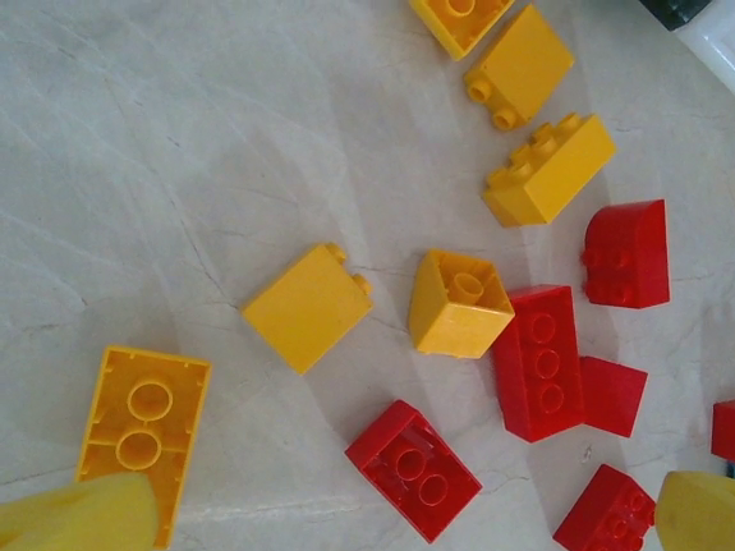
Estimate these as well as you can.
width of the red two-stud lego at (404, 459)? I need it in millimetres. 31
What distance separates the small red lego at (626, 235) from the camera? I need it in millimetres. 224
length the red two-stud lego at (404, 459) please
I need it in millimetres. 51
